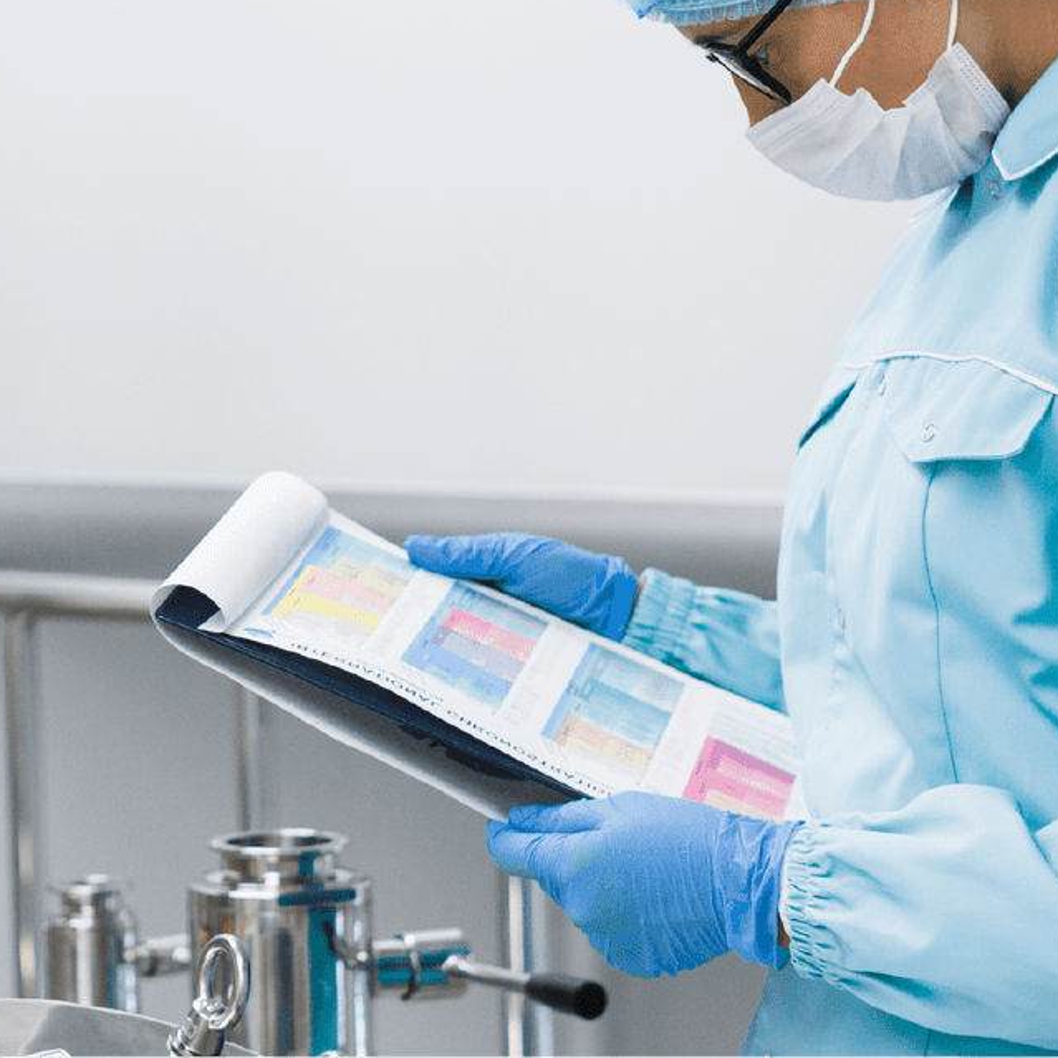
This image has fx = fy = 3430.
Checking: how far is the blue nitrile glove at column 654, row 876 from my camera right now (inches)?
56.1 inches.
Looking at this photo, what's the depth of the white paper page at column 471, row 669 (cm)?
157.5 centimeters.
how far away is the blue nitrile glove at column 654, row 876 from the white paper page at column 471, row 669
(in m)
0.182 meters.
